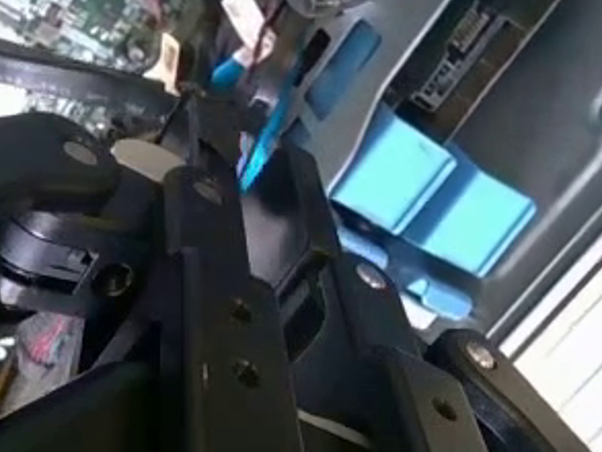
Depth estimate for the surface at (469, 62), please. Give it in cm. 20.5
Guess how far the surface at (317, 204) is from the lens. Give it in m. 0.139
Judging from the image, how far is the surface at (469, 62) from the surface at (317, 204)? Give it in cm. 8.5
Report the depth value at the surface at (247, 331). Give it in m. 0.090
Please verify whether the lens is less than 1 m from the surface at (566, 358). yes
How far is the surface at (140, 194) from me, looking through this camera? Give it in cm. 11.4
